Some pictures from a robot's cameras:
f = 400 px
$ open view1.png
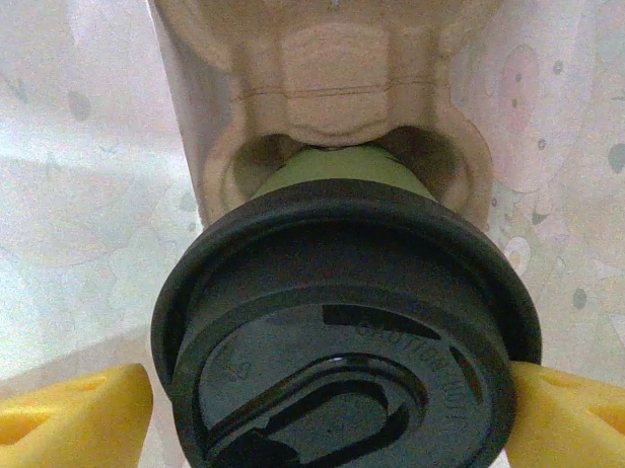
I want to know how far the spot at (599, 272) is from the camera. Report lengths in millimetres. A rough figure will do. 214 mm
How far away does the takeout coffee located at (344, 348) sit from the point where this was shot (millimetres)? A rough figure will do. 72 mm
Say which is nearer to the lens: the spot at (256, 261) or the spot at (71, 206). the spot at (256, 261)
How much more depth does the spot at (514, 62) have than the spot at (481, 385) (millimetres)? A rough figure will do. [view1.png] 87 mm
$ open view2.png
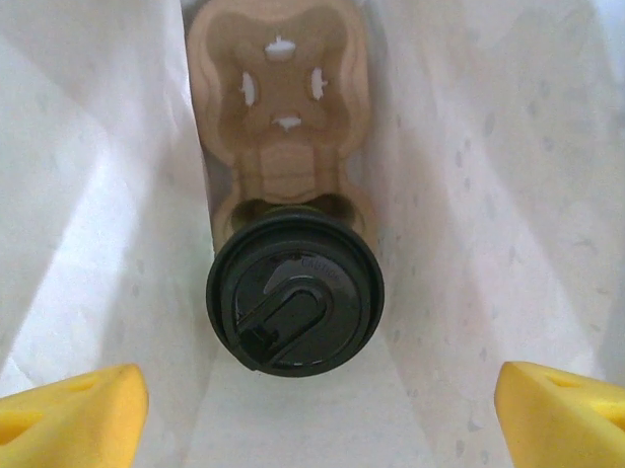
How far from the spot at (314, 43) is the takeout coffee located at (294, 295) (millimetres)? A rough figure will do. 163 mm
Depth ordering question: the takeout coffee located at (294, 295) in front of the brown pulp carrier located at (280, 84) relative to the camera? yes
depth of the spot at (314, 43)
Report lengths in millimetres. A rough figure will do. 251 mm
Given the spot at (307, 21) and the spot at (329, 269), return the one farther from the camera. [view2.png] the spot at (307, 21)
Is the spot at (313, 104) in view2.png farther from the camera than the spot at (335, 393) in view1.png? yes
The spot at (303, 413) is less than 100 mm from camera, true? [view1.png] yes
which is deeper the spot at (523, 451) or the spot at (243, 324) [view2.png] the spot at (243, 324)
